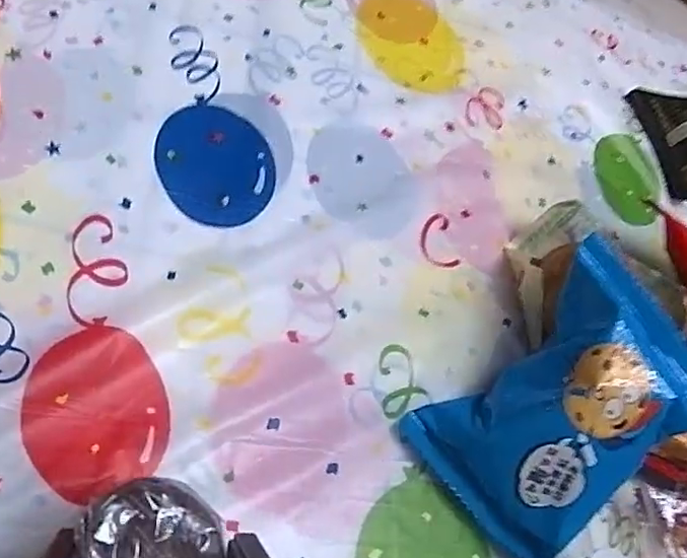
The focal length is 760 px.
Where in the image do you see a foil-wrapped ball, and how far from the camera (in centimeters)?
(152,557), 13.7 centimeters

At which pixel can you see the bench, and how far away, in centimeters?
(279,18), 26.9 centimeters

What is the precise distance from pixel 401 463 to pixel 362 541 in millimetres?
26

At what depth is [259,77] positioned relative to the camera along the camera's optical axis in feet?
0.830

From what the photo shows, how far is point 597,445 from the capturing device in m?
0.198

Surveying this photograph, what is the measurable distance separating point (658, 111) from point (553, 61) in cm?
5.5

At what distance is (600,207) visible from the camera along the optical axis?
0.967ft

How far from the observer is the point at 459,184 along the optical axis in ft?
0.875

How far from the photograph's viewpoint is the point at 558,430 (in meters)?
0.199

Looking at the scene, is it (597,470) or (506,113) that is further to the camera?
(506,113)

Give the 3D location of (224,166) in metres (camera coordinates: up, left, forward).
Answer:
(0.035, 0.036, 0.232)

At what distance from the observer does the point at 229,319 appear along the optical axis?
0.211 metres

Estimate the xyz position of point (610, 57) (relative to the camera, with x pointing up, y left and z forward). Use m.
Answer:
(0.108, -0.134, 0.343)

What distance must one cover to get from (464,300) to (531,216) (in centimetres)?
5.1

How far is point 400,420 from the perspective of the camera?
0.710 ft

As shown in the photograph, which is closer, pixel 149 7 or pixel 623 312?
pixel 623 312

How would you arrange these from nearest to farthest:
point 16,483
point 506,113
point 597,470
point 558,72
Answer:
point 16,483 → point 597,470 → point 506,113 → point 558,72

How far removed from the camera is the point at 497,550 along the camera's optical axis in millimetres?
214

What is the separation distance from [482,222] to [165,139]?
0.365 feet
